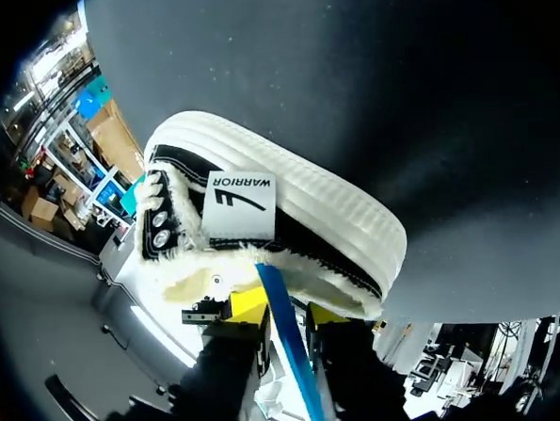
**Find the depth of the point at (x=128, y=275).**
2601 millimetres.

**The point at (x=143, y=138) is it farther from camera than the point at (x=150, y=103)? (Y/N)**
Y.

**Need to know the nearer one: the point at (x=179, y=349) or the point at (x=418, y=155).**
The point at (x=418, y=155).

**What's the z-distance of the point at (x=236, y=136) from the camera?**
123 millimetres.

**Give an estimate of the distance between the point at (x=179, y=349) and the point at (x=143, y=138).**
3315 millimetres.

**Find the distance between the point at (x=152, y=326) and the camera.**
2329 millimetres.

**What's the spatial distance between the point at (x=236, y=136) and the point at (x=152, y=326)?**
3573 millimetres.

